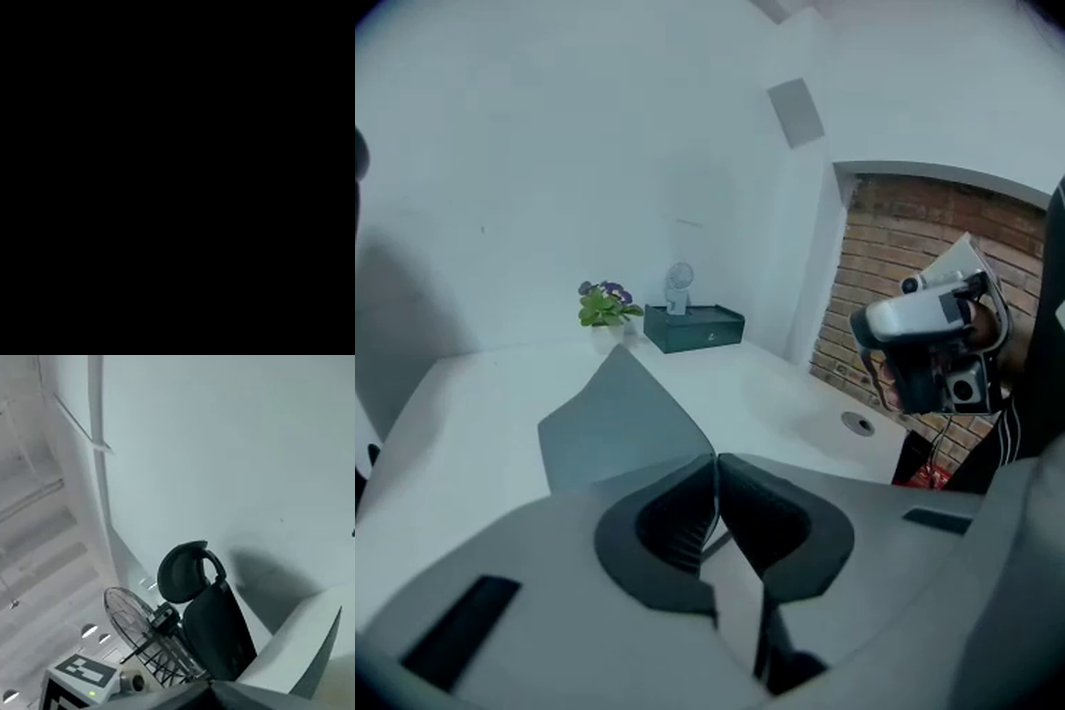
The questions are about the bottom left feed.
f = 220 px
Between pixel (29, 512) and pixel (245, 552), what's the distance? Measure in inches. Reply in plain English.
The 3D distance between pixel (29, 512) and pixel (245, 552) comes to 130.1 in.

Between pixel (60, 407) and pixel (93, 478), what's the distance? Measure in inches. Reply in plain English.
The 3D distance between pixel (60, 407) and pixel (93, 478) comes to 23.1 in.

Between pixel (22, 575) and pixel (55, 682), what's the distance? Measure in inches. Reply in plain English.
The 3D distance between pixel (22, 575) and pixel (55, 682) comes to 172.0 in.

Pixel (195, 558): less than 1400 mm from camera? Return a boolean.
true

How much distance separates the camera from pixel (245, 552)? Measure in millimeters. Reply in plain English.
Pixel (245, 552) appears at a camera distance of 756 mm.

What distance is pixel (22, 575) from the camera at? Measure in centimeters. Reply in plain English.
The camera is separated from pixel (22, 575) by 355.5 cm.

